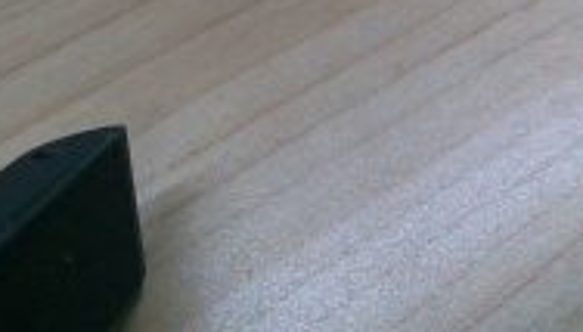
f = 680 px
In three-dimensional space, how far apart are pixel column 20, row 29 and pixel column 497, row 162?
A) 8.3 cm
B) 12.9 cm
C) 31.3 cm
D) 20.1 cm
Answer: A
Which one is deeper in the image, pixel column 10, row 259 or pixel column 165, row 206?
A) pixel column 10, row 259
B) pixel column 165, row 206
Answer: B
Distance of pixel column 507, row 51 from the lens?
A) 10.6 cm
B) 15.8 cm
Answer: A
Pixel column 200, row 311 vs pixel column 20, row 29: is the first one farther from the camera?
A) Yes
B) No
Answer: B
